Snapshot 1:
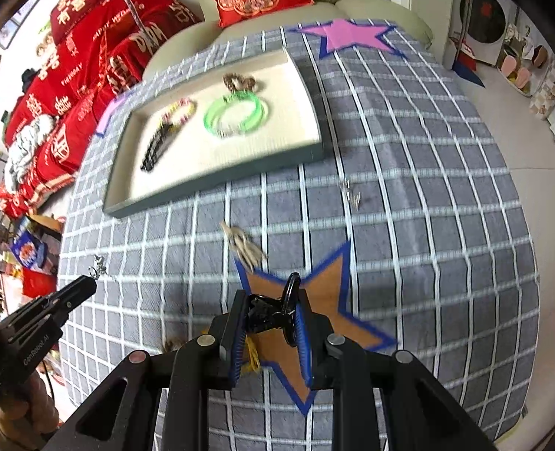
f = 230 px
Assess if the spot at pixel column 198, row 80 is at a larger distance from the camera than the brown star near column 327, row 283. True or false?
true
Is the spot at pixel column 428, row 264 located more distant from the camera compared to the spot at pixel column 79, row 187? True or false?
false
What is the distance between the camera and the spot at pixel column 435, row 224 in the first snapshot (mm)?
~178 mm
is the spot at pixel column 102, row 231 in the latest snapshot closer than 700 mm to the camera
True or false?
true
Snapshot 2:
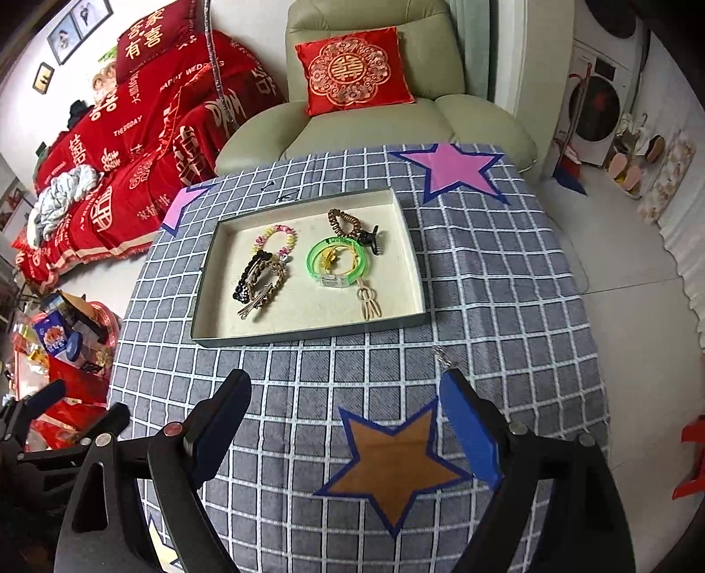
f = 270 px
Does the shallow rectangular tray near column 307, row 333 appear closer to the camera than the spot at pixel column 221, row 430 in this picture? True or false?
false
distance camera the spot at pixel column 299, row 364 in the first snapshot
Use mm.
~170 mm
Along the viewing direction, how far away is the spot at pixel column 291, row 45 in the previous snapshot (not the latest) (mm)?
~314 mm
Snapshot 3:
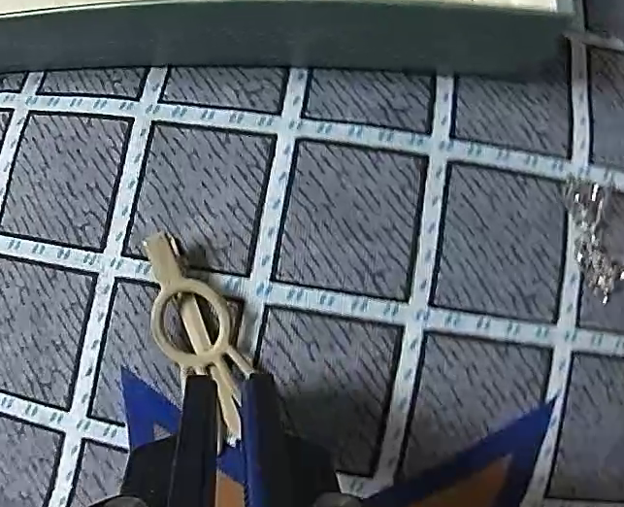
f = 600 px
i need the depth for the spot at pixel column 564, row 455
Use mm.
~135 mm
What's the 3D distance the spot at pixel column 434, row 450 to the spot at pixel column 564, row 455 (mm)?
~34 mm
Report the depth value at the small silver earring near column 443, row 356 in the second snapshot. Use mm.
~286 mm
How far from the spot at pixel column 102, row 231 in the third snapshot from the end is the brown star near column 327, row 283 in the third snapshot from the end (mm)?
~332 mm
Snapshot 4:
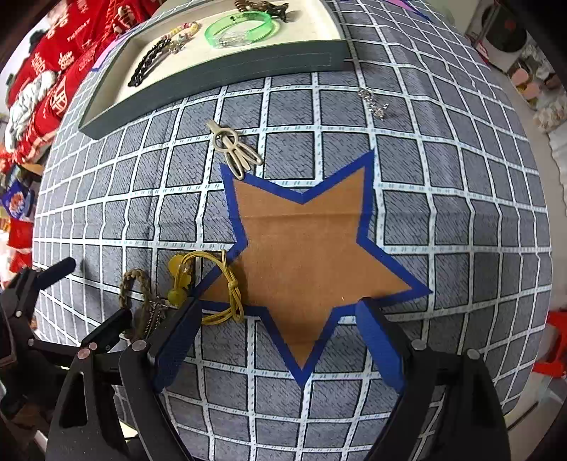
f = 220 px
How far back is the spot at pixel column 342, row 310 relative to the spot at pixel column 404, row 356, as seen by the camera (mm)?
~61 mm
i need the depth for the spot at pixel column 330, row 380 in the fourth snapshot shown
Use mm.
~123 mm
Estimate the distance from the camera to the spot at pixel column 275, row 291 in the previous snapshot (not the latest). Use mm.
~145 mm
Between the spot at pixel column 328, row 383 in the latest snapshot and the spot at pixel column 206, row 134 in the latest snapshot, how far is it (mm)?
~204 mm
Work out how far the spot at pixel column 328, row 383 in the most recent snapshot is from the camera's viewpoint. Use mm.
~123 mm
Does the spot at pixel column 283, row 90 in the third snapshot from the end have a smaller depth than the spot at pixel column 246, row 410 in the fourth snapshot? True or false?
false
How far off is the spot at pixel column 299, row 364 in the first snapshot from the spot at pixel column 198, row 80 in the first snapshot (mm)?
~403 mm
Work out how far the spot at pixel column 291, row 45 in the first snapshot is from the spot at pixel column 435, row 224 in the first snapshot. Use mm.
~369 mm
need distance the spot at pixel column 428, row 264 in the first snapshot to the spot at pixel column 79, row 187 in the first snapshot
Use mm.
~603 mm
